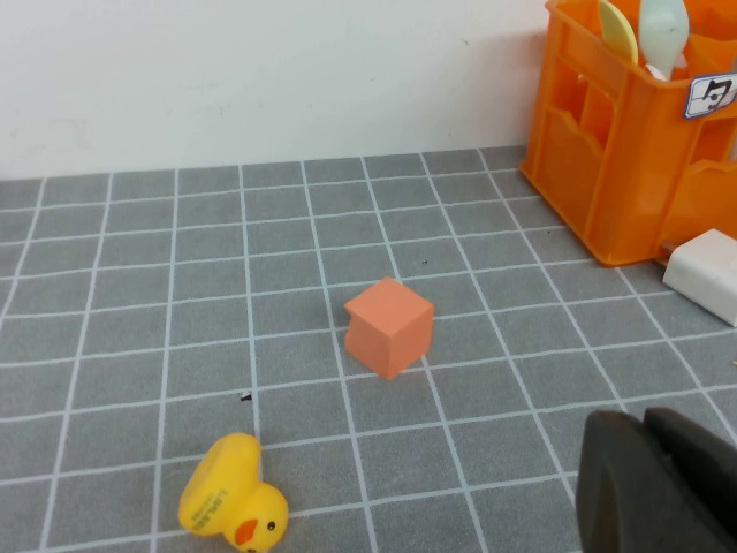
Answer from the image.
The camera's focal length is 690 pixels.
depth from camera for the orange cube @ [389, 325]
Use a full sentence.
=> The camera sees the orange cube @ [389, 325] at a depth of 37.6 cm.
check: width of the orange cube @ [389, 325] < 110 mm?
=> Yes
